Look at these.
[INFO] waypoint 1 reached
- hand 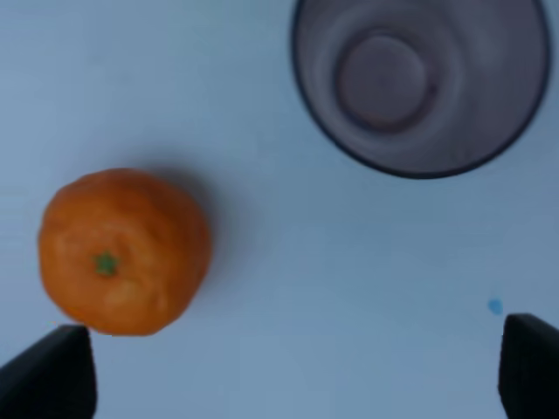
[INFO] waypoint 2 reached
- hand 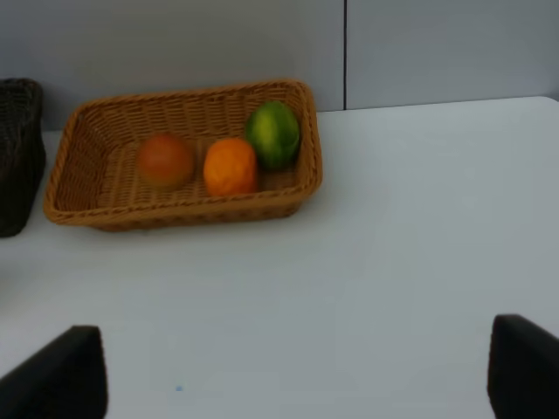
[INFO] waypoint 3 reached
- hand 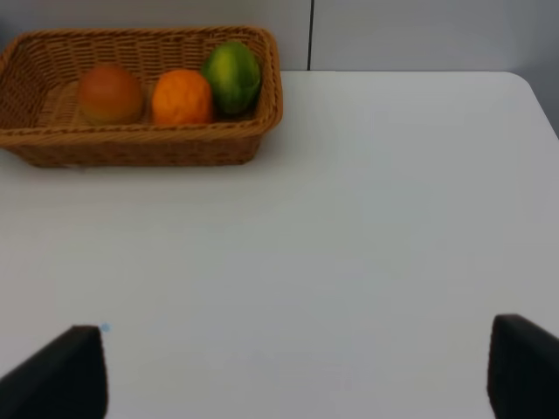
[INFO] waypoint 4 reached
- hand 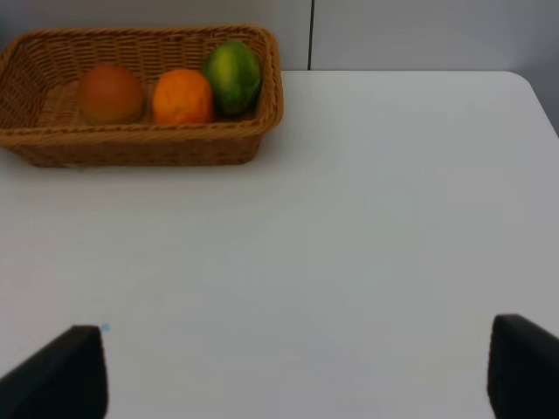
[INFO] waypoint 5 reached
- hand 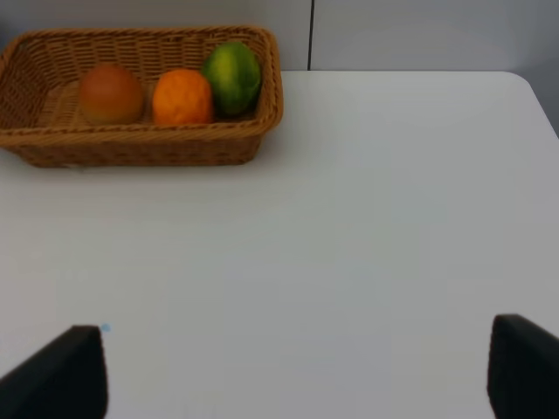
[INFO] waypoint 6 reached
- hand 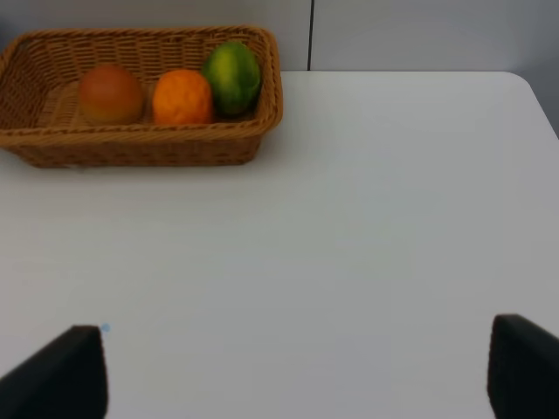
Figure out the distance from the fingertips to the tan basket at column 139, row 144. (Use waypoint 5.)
Around 40.8 centimetres

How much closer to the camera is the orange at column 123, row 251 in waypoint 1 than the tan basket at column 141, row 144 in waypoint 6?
28.4 centimetres

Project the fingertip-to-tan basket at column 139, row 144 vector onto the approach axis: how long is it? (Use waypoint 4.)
Around 38.2 centimetres

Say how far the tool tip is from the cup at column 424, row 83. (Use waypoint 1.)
Around 16.1 centimetres

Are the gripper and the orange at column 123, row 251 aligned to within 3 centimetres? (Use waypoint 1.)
No

